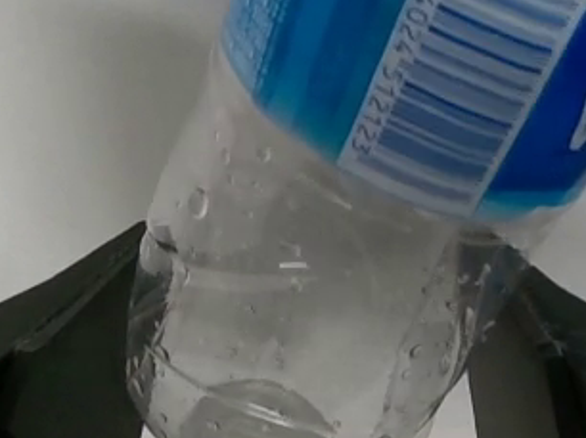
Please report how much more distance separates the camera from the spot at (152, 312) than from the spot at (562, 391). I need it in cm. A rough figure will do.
6 centimeters

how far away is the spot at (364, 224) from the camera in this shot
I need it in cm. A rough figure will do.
11 centimeters

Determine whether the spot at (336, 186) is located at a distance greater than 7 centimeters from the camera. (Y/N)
Y

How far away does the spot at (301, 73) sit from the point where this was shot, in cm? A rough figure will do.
9 centimeters

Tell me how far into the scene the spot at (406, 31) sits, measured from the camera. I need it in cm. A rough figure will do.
8 centimeters

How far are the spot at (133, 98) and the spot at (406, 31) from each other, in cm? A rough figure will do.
9 centimeters

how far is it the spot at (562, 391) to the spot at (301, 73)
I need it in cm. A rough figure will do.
5 centimeters

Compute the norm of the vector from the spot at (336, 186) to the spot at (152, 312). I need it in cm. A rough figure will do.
5 centimeters

